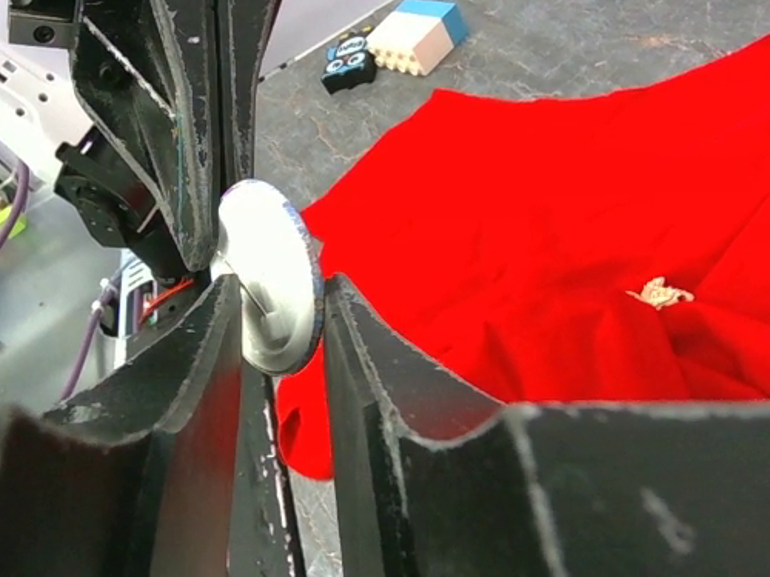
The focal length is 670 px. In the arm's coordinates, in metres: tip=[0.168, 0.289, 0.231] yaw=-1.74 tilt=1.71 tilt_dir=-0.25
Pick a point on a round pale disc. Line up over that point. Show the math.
Round pale disc: pixel (267, 253)
Spot straight below the gripper: (282, 284)
Gap right in the image ≈ 0.003 m
Gap up in the image ≈ -0.001 m
Image right, in the arm's axes = (cos(yaw), sin(yaw)) = (cos(-1.74), sin(-1.74)) = (-0.168, -0.986)
Image up, in the arm's axes = (-sin(yaw), cos(yaw)) = (0.986, -0.168)
Move = gap right * image right + gap up * image up = 0.003 * (-0.168, -0.986) + (-0.001) * (0.986, -0.168) = (-0.001, -0.003) m
New position = tip + move = (0.168, 0.289) + (-0.001, -0.003) = (0.167, 0.286) m
Distance to move = sqrt((-0.001)^2 + (-0.003)^2) = 0.003 m
Lined up before moving (within 0.02 m)? 0.003 < 0.02, so yes
